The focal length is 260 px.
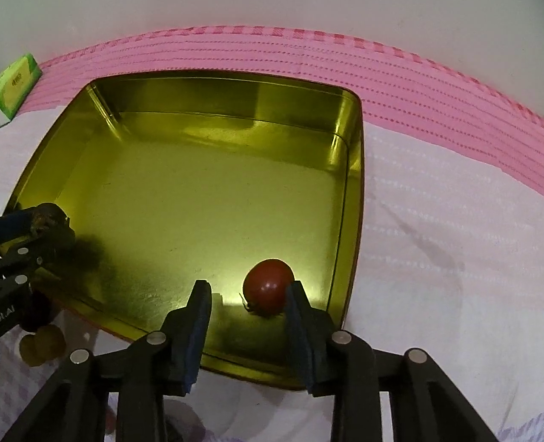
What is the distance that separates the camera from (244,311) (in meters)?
0.15

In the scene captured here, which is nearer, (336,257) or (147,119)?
(336,257)

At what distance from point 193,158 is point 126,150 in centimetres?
6.6

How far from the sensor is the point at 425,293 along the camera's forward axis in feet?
0.49

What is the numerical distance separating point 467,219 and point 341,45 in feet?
0.78

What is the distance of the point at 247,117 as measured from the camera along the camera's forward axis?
0.20 meters

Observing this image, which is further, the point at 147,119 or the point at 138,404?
the point at 147,119

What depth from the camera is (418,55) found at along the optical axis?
25.4 cm

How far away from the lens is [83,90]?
16.8cm

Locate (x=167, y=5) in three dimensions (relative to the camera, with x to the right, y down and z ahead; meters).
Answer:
(-0.134, -0.299, 0.246)

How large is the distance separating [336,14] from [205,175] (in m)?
0.26

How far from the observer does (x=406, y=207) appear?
0.572ft

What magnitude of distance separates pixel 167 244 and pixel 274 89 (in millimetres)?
131

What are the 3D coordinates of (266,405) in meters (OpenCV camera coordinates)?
(-0.001, 0.106, 0.123)

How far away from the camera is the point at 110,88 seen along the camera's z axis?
0.18 m

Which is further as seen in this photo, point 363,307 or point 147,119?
point 147,119

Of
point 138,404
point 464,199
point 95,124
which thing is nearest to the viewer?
point 138,404

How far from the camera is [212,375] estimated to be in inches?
5.11

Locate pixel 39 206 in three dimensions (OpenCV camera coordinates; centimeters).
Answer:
(-16.3, -1.1, 12.9)

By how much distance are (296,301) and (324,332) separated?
0.85 inches

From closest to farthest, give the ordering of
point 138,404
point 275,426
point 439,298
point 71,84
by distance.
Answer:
1. point 138,404
2. point 275,426
3. point 439,298
4. point 71,84

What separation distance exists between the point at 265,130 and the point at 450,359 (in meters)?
0.22

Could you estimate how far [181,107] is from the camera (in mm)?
204
